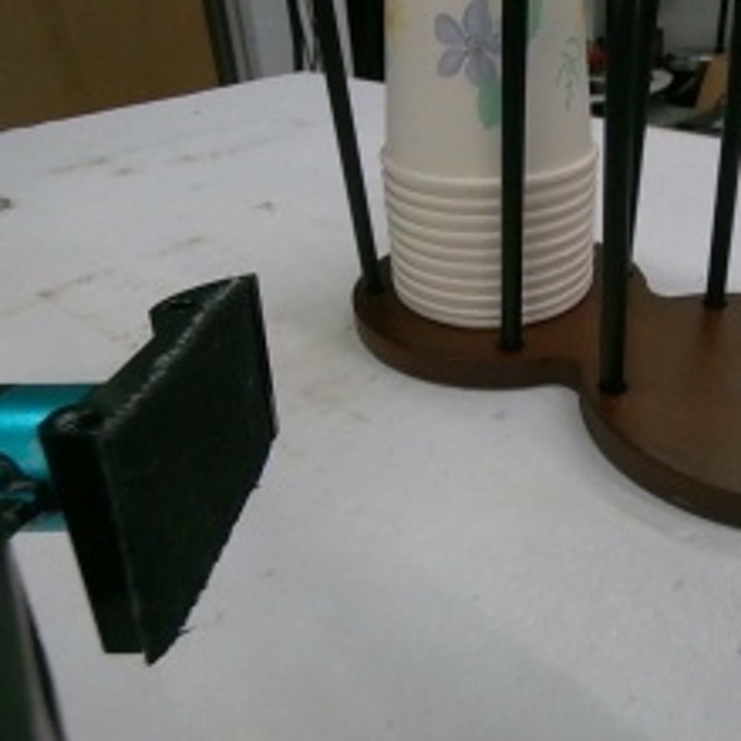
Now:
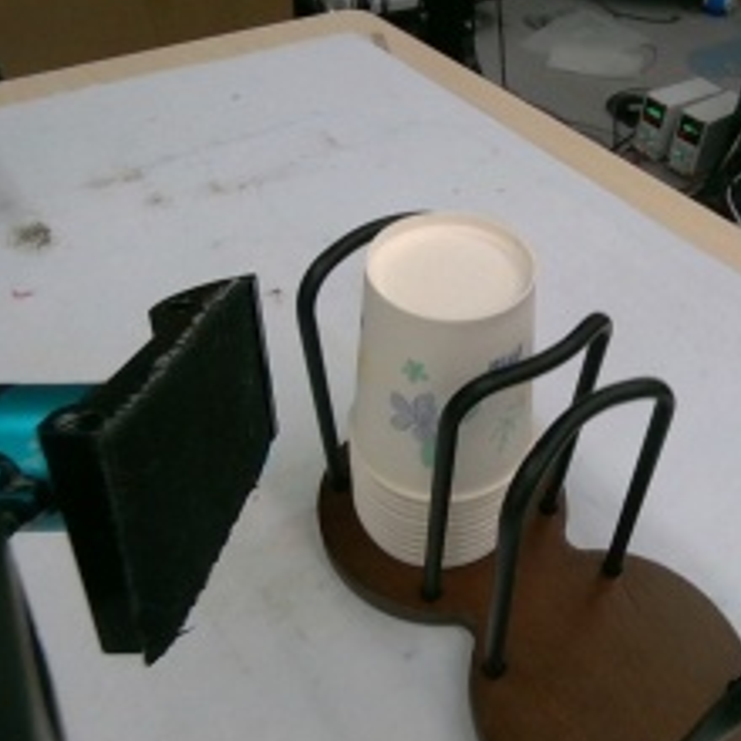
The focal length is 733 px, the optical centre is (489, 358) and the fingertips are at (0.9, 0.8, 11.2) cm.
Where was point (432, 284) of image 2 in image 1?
out of view
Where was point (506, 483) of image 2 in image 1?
[591, 157]
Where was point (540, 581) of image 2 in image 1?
[640, 318]
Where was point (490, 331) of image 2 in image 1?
out of view
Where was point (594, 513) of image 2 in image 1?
[672, 277]
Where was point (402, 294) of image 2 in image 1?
out of view
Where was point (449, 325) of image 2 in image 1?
out of view
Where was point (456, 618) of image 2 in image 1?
[549, 365]
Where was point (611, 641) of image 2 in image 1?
out of view
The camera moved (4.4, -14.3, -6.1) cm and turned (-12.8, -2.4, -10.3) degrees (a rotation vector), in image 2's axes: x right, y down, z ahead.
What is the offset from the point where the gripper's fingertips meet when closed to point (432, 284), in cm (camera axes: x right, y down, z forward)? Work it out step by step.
In image 1: out of view, so can't triangulate
Depth ≈ 22.3 cm
Right of the camera = (x - centre x) * depth / focal length = (432 - 489) * 22.3 / 733 = -1.7 cm
Down from the camera = (y - centre y) * depth / focal length = (284 - 358) * 22.3 / 733 = -2.3 cm
From the fingertips = (right, down, depth) - fingertips = (-1.7, -2.3, 22.3) - (0.9, 0.8, 11.2) = (-2.6, -3.1, 11.1) cm
Between the fingers? no
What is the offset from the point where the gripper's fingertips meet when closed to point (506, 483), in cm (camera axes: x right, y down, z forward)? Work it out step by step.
In image 1: (591, 157)
Lens distortion: small
With the camera's turn undone = (591, 157) rotated by (12.8, 2.4, 10.3) degrees = (687, -8)
Disparity in y = -8 - 483 = -491 px
Pixels from centre = -8 - 358 = -366 px
Depth = (focal length * move down - pixels from centre * move ahead) / disparity = (733 * (-14.3) - (-366) * (-6.1)) / (-491) = (-10481.9 - 2232.6) / (-491) = -12714.5 / (-491) = 25.9 cm
Right of the camera = (x - centre x) * depth / focal length = (506 - 489) * 25.9 / 733 = 0.6 cm
Down from the camera = (y - centre y) * depth / focal length = (483 - 358) * 25.9 / 733 = 4.4 cm
From the fingertips = (right, down, depth) - fingertips = (0.6, 4.4, 25.9) - (0.9, 0.8, 11.2) = (-0.3, 3.6, 14.7) cm
Between the fingers? no
